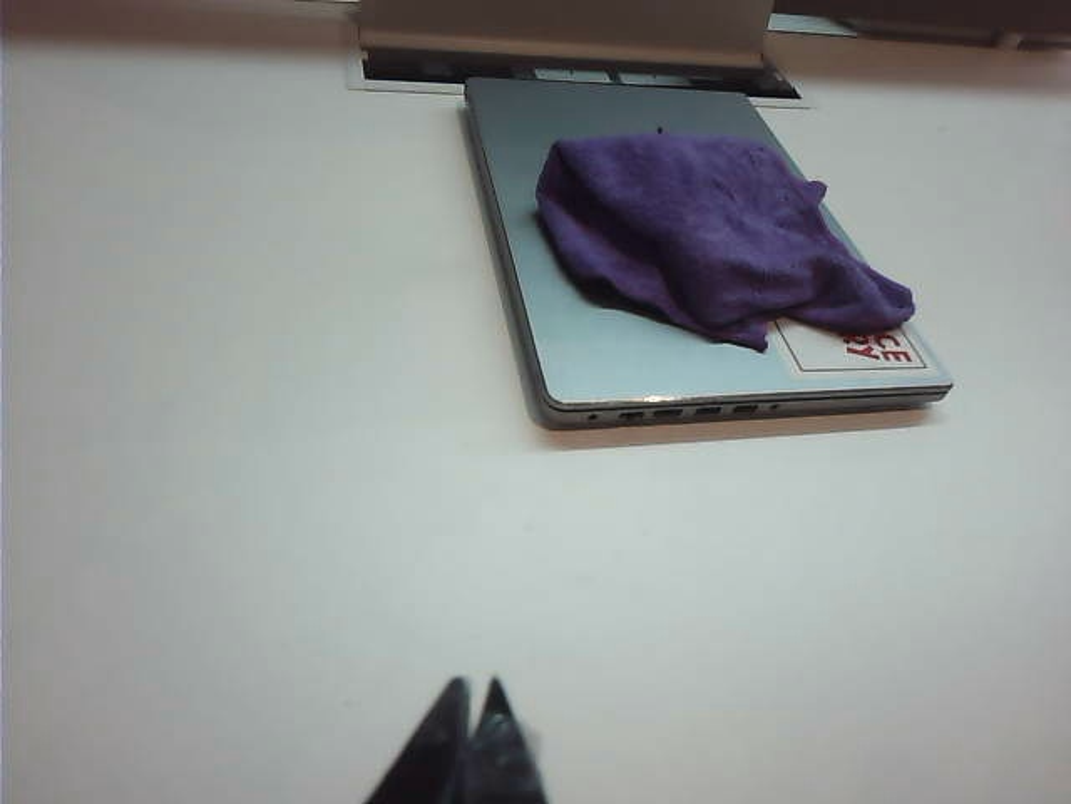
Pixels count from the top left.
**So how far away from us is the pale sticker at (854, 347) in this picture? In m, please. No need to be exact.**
I'd estimate 0.42 m.

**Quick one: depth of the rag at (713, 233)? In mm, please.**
412 mm from the camera.

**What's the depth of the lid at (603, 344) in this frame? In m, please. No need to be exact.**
0.40 m.

